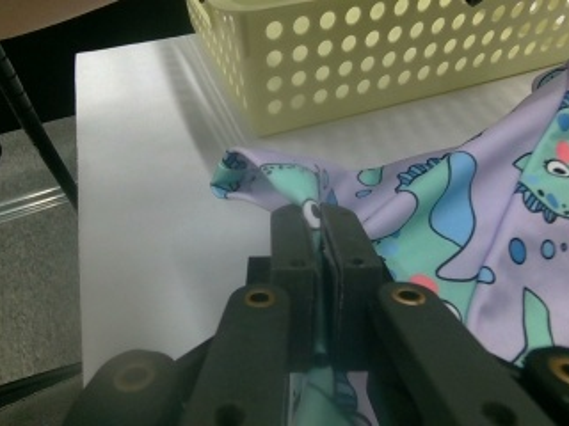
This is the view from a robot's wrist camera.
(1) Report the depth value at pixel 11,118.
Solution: The camera is 117.0cm from pixel 11,118.
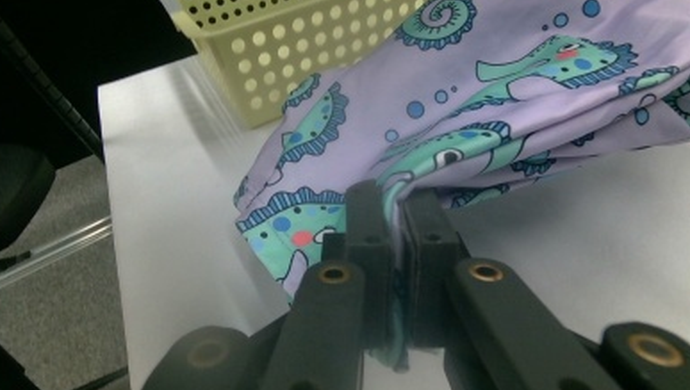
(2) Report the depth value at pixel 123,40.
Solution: The camera is 107.5cm from pixel 123,40.
